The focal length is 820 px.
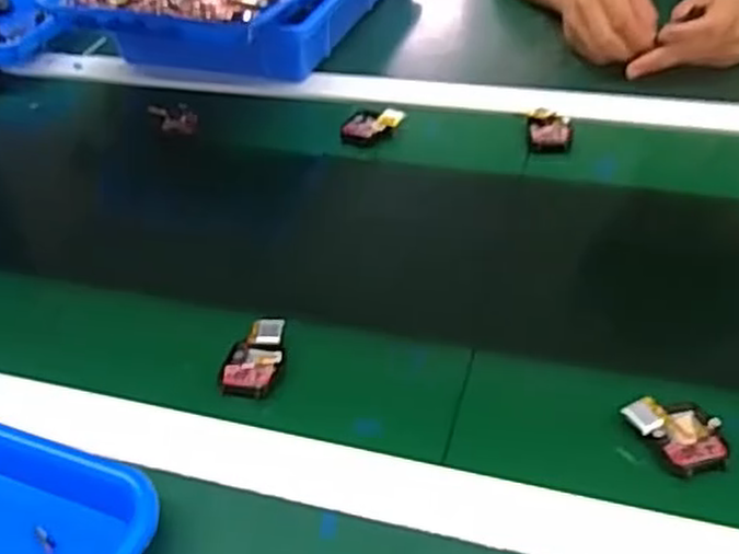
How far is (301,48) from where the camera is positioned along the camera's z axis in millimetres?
776

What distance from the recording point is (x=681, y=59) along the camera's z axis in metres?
0.73

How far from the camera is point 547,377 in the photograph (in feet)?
1.68

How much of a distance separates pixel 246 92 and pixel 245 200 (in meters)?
0.12

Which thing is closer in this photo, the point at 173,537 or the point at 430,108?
the point at 173,537

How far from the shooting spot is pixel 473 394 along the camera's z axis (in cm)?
50.1

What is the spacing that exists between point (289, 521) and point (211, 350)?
0.483ft

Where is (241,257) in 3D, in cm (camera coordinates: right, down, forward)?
(-13.7, -2.0, 87.2)

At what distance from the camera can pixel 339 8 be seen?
0.81 m

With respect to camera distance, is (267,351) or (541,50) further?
(541,50)

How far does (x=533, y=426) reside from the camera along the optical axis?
1.598ft

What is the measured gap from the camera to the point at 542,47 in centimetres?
83.1

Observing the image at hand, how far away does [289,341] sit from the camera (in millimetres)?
535

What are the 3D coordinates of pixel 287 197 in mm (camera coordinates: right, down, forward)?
(-89, -86, 883)

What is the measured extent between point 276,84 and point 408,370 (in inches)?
15.28

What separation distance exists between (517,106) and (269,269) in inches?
12.91

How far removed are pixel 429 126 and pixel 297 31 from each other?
156 millimetres

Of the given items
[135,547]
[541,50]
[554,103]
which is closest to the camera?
[135,547]

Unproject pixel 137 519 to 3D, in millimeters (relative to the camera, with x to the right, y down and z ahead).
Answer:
(-118, 123, 412)

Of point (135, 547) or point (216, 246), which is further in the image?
point (216, 246)

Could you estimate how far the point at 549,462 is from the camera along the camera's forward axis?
1.550ft

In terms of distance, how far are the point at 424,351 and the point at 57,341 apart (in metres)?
0.26

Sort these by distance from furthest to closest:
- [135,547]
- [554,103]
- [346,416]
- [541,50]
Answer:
1. [541,50]
2. [554,103]
3. [346,416]
4. [135,547]
